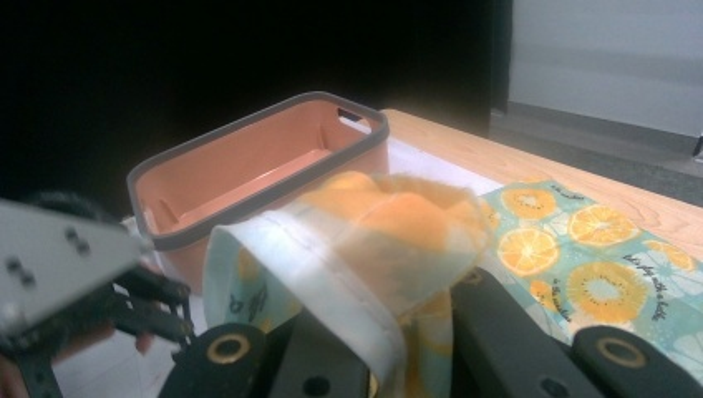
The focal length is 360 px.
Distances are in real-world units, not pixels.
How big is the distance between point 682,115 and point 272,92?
1439 millimetres

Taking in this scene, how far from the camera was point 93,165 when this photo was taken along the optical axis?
1.678 ft

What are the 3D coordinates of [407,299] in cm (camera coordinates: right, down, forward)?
(1.1, 1.9, 6.9)

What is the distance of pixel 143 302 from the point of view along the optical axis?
20.2cm

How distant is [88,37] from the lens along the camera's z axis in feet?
1.497

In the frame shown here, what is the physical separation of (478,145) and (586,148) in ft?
4.353

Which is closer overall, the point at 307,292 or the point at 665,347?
the point at 307,292

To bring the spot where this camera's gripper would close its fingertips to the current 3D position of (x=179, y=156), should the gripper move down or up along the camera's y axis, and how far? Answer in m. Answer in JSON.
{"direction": "up", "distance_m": 0.059}

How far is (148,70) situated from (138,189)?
0.210m

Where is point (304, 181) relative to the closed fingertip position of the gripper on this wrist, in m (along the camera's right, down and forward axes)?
(-0.052, -0.022, 0.223)

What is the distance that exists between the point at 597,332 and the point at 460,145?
44.5 centimetres

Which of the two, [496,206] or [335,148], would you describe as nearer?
[496,206]

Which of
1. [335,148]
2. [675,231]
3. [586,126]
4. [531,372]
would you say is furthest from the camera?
[586,126]

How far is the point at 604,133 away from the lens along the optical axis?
145.6 centimetres

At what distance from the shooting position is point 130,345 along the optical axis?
0.323 meters

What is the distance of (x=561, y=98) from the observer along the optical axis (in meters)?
1.519

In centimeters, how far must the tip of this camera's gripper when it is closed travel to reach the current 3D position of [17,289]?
13.8

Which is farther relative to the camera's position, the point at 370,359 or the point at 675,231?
the point at 675,231

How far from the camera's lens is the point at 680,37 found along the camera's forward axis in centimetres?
114.6

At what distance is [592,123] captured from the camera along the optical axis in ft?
4.837

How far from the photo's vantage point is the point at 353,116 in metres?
0.453

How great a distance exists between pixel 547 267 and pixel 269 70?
1.717ft

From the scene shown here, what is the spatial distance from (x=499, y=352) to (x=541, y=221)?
0.291 metres

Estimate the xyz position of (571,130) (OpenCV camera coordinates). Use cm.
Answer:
(95.1, -29.5, 154.8)

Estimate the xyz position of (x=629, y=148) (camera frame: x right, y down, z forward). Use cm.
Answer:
(109.6, -19.7, 140.9)

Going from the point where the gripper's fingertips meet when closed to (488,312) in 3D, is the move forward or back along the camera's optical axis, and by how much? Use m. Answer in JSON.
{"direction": "back", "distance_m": 0.046}

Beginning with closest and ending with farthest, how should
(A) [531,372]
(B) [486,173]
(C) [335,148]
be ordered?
(A) [531,372] → (B) [486,173] → (C) [335,148]
